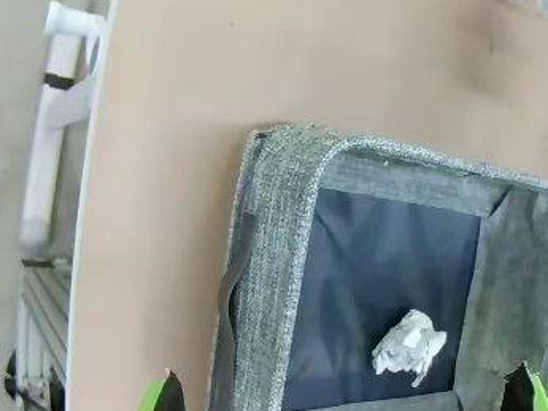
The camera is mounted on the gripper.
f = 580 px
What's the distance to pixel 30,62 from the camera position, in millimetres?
1105 millimetres
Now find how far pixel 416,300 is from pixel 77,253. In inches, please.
10.6 inches
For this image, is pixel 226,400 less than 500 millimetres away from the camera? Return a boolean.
true
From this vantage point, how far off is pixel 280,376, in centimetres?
28.6 centimetres
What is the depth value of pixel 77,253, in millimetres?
310 millimetres
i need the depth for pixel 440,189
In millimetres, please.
446 millimetres
